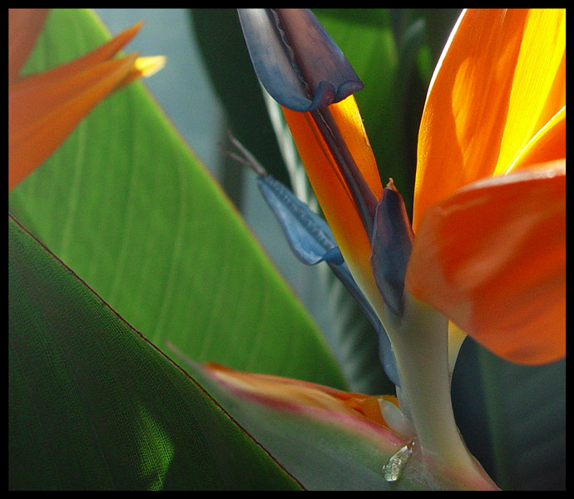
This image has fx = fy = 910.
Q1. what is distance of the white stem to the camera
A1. Approx. 26.8 centimetres.

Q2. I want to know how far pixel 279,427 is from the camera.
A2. Approx. 28.5 centimetres.

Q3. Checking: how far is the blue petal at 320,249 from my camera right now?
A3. Approx. 30.1 centimetres.

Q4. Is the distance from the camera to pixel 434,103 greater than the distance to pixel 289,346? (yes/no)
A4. No.

